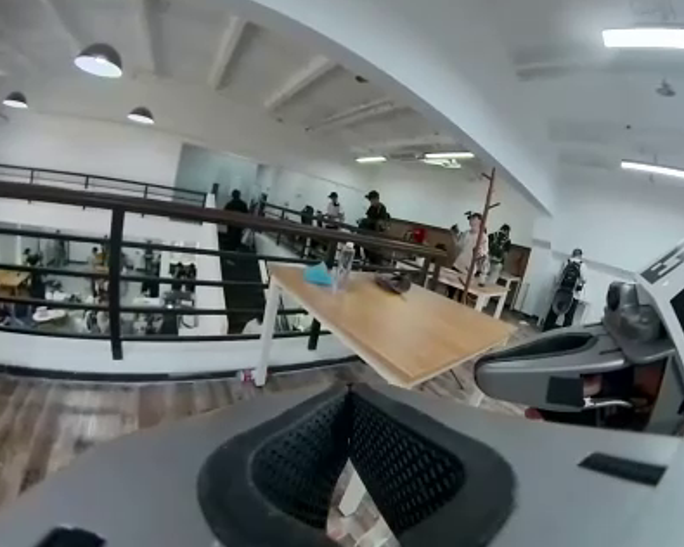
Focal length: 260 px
the spot at pixel <556, 341> distance to camera: 0.17 m.
farther object (the spot at pixel <300, 78> | the spot at pixel <407, 68>): The spot at pixel <300, 78>.
the spot at pixel <567, 130> depth from viewpoint: 3.06 m.
